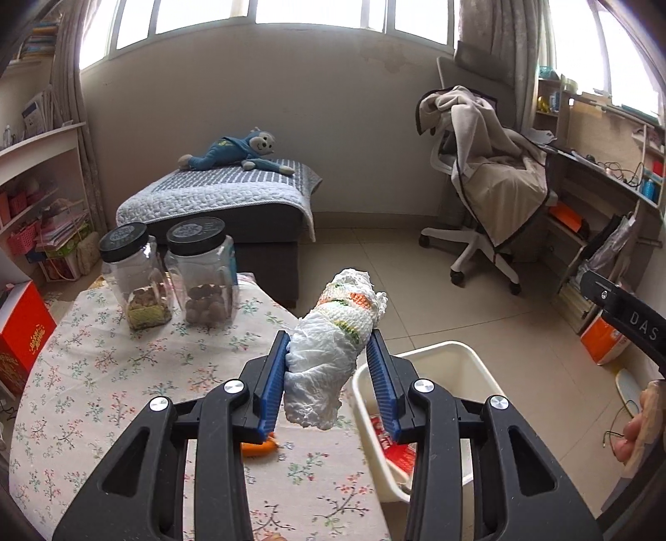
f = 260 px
<question>Which one is closer to the lens, pixel x=450, y=158 or pixel x=391, y=370, in this image?</question>
<answer>Between pixel x=391, y=370 and pixel x=450, y=158, the nearer to the camera turns out to be pixel x=391, y=370.</answer>
<question>Depth of pixel x=416, y=215 from the viewer?</question>
<answer>The image puts pixel x=416, y=215 at a depth of 137.6 cm.</answer>
<question>What depth would a depth sensor at the camera report for pixel x=282, y=105?</question>
<answer>The z-distance from the camera to pixel x=282, y=105 is 94.9 cm.</answer>
<question>So how far away from us is pixel x=168, y=302 in this picture?</question>
<answer>Pixel x=168, y=302 appears at a camera distance of 39.3 cm.</answer>
<question>Which is nearer to us in this shot, pixel x=486, y=405 or pixel x=277, y=395?</question>
<answer>Of pixel x=486, y=405 and pixel x=277, y=395, the one in front from the camera's view is pixel x=486, y=405.</answer>
